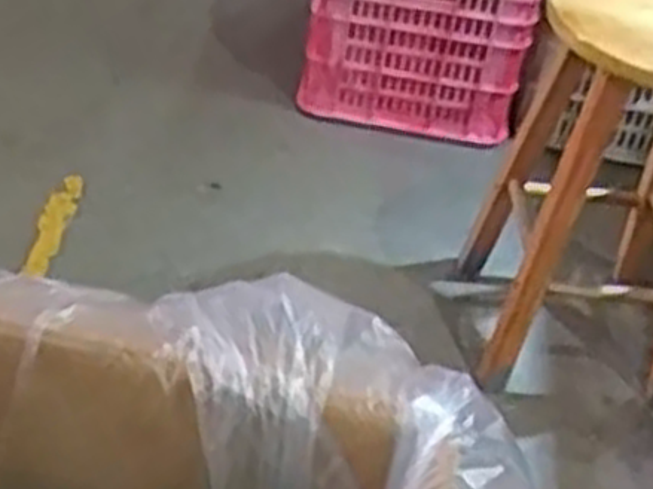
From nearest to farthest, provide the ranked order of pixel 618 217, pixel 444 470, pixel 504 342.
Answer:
pixel 444 470
pixel 504 342
pixel 618 217

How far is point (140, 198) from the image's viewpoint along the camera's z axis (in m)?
1.748

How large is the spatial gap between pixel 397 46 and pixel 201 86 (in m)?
0.323

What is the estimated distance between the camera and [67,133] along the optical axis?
1777 mm

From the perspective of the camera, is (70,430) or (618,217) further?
(618,217)

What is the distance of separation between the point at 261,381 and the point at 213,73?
1355 millimetres

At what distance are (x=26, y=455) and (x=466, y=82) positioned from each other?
50.48 inches

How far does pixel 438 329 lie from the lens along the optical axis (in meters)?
1.618

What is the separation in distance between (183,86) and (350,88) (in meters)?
0.269

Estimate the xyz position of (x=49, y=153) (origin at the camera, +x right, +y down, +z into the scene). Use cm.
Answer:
(-42.1, -13.8, 177.0)

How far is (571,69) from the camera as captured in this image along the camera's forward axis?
1.455m

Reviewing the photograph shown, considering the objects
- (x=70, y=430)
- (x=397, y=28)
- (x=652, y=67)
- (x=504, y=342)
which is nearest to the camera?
(x=70, y=430)

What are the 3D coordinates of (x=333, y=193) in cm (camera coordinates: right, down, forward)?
(1.0, -7.5, 175.9)

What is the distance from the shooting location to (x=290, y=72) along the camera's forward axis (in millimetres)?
2050

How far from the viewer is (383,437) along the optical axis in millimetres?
662

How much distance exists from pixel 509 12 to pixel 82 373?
1281 mm

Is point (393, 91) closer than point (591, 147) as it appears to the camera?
No

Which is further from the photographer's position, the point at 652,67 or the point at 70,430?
the point at 652,67

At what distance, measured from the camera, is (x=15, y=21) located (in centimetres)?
184.5

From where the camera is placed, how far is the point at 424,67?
6.157 feet

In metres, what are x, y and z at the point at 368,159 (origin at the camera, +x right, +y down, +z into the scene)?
(0.065, -0.133, 1.868)

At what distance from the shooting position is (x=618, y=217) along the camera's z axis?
165.3cm

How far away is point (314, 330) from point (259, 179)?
1104mm
